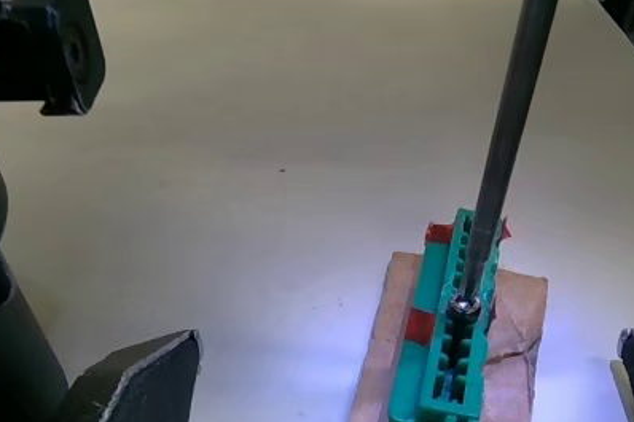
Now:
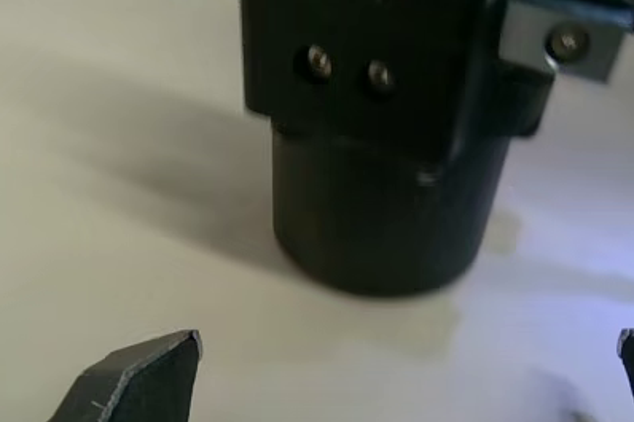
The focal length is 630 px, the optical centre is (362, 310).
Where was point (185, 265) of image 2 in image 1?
out of view
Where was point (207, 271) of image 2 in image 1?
out of view
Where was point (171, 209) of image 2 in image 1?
out of view
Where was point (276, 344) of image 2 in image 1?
out of view
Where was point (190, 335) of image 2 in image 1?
on the gripper
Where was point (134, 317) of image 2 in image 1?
out of view
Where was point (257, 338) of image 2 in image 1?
out of view
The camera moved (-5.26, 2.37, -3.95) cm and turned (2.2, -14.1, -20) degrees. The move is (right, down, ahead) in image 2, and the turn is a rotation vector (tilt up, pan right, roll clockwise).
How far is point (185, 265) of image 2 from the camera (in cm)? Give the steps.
Same point in image 1: out of view, so can't triangulate
Depth by eye ≈ 13.5 cm
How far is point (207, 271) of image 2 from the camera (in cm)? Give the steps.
Same point in image 1: out of view, so can't triangulate
Depth by eye ≈ 13.5 cm
